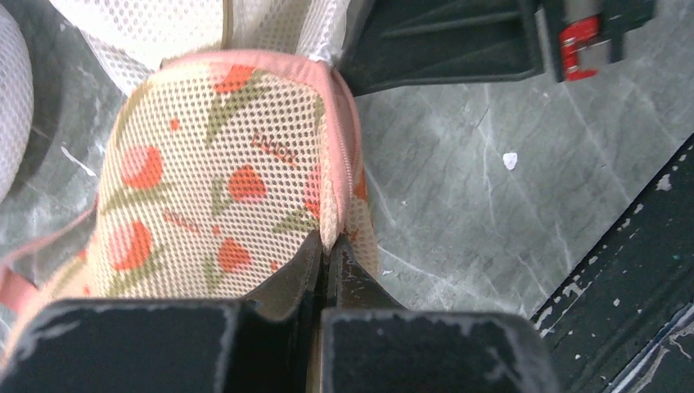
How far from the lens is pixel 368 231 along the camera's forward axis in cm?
15.5

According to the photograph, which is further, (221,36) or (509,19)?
(221,36)

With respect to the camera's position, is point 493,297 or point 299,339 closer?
point 299,339

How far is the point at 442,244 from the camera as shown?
22.2 cm

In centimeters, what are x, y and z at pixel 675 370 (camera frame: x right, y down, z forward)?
(19.6, 10.2, 20.9)

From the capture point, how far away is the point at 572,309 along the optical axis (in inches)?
8.53

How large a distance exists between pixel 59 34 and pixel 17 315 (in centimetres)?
20.2

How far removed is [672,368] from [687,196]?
103mm

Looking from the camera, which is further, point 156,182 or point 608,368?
point 608,368

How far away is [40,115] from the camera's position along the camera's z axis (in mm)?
241

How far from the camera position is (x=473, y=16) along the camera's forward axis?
0.11m

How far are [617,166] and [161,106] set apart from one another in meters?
0.25

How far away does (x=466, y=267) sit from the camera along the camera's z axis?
22.2cm

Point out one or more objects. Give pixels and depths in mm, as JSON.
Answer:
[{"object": "laundry bag", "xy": [221, 188], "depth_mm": 169}]

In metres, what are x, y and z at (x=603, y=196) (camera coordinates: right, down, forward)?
(0.155, -0.002, 0.210)

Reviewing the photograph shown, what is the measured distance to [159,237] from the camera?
0.615ft

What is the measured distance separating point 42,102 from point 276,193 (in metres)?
0.20

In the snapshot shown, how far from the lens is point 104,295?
0.20 meters
